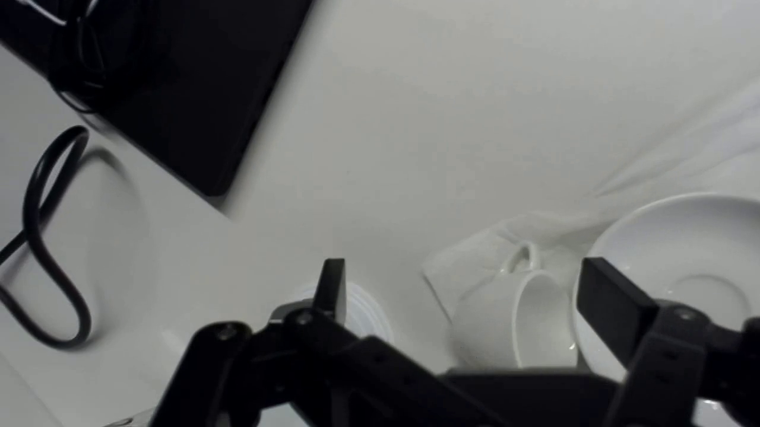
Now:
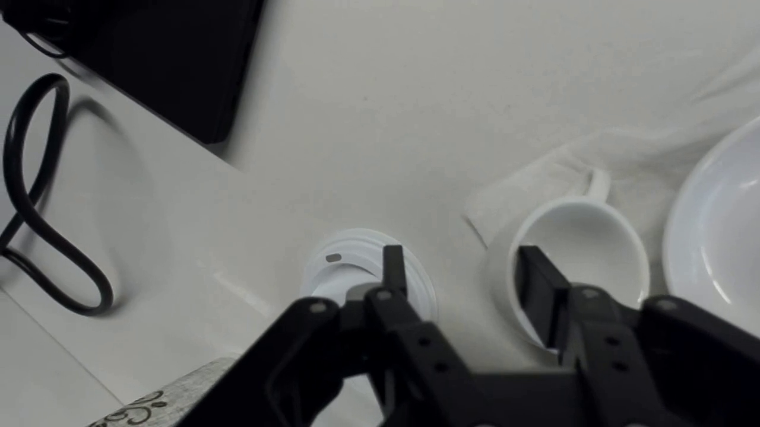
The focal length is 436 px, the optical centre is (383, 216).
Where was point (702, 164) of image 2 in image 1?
[598, 243]
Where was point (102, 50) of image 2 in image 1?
[126, 110]
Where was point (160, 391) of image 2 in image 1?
[130, 419]
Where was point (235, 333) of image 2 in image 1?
hidden
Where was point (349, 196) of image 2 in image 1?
[327, 249]
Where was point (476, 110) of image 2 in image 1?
[436, 188]
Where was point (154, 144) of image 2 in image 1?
[157, 192]
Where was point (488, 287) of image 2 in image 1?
[438, 335]
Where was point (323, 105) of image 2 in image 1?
[313, 173]
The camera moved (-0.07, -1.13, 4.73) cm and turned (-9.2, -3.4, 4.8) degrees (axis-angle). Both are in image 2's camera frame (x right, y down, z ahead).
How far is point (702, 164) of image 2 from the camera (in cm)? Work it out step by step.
Same point in image 1: (598, 243)
Lens distortion: small
With the camera's turn undone = (598, 243) rotated by (9.2, 3.4, -4.8) degrees = (631, 153)
Parallax in x = 631 − 702 = -71 px
Pixels from centre = 631 − 383 = 248 px
Depth = (focal length × move right − pixels from centre × move ahead) / parallax = (436 × (-0.07) − 248 × 4.73) / (-71) = (-30.52 − 1173.04) / (-71) = -1203.56 / (-71) = 17.0 cm
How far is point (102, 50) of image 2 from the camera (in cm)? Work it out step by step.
Same point in image 1: (126, 110)
Lens distortion: small
With the camera's turn undone = (126, 110) rotated by (9.2, 3.4, -4.8) degrees = (137, 59)
Parallax in x = 137 − 102 = 35 px
Pixels from centre = 137 − 383 = -246 px
Depth = (focal length × move right − pixels from centre × move ahead) / parallax = (436 × (-0.07) − (-246) × 4.73) / 35 = (-30.52 − (-1163.58)) / 35 = 1133.06 / 35 = 32.4 cm
